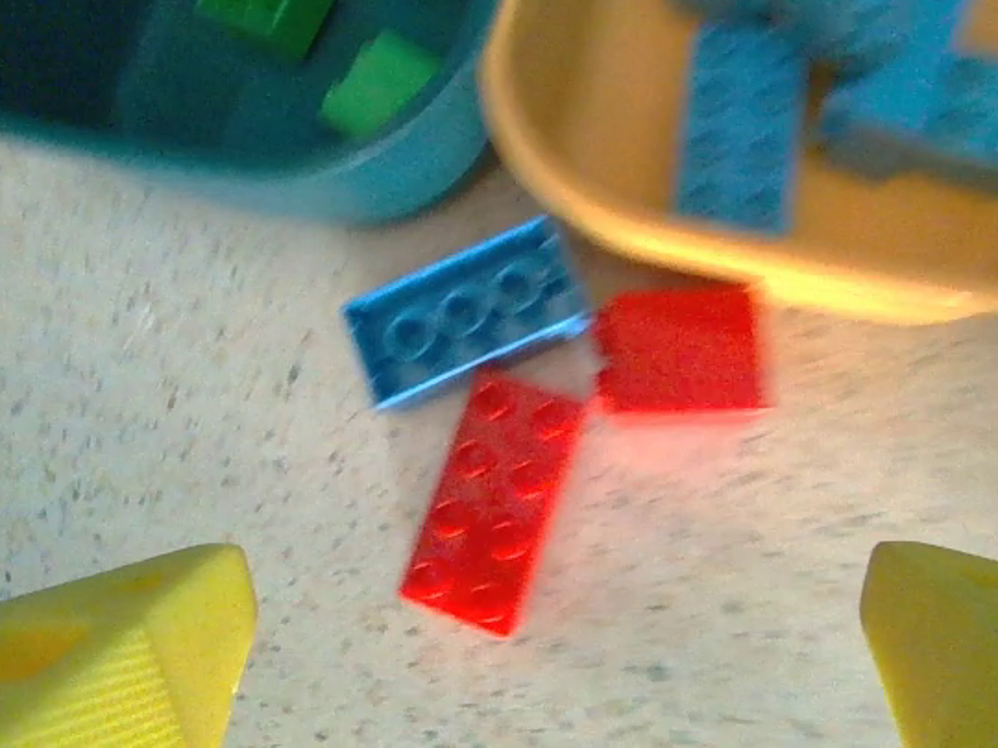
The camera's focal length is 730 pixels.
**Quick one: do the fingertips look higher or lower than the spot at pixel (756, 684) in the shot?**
In the shot, the fingertips appear higher than the spot at pixel (756, 684).

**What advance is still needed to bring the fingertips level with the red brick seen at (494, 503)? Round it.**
8 cm along the approach axis.

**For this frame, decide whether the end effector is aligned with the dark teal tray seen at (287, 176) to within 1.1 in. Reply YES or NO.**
NO.

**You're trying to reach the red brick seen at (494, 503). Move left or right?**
The answer is left.

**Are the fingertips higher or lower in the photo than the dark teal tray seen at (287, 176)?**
The fingertips are lower in the photo.

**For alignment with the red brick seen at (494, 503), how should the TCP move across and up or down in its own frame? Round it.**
To center the red brick seen at (494, 503) on the tool axis, the gripper moves 2 cm left and 5 cm down.

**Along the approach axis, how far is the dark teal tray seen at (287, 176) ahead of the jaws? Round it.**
Estimated 9 cm.

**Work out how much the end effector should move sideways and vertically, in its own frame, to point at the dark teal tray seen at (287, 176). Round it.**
The gripper should go 6 cm left and 3 cm up.

